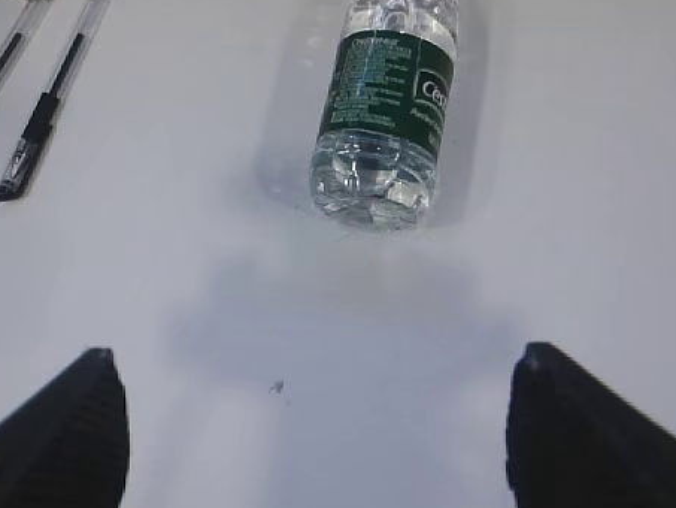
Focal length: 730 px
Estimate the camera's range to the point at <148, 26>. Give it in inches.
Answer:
It's roughly 17.1 in from the lens.
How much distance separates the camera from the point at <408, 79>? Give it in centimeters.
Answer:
33.9 cm from the camera.
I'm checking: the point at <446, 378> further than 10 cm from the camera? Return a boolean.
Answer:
true
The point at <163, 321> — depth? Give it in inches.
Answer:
I'd estimate 15.0 in.
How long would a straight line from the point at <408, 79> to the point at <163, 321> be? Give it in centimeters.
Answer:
roughly 17.5 cm
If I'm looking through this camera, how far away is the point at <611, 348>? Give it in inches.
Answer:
Looks like 13.7 in.
